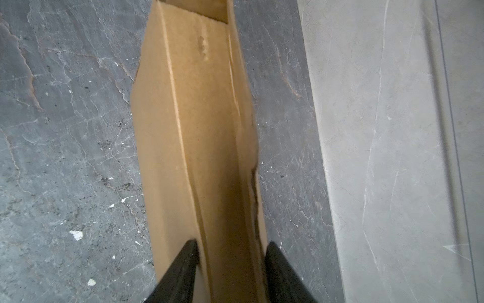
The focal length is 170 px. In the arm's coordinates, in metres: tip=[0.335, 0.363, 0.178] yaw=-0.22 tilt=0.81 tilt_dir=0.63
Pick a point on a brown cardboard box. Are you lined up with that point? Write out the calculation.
Brown cardboard box: at (195, 134)
Spot straight below the gripper: (229, 249)
Gap right in the image ~ -0.020 m
Gap up in the image ~ 0.058 m
Image right, in the arm's axes = (cos(yaw), sin(yaw)) = (cos(-0.22), sin(-0.22)) = (0.976, -0.218)
Image up, in the arm's axes = (-sin(yaw), cos(yaw)) = (0.218, 0.976)
Move = gap right * image right + gap up * image up = -0.020 * (0.976, -0.218) + 0.058 * (0.218, 0.976) = (-0.007, 0.061) m
Target = tip + move = (0.335, 0.363) + (-0.007, 0.061) = (0.328, 0.424) m
Length of the move = sqrt((-0.007)**2 + 0.061**2) = 0.061 m
Lined up (within 0.02 m)? 0.061 >= 0.02, so no
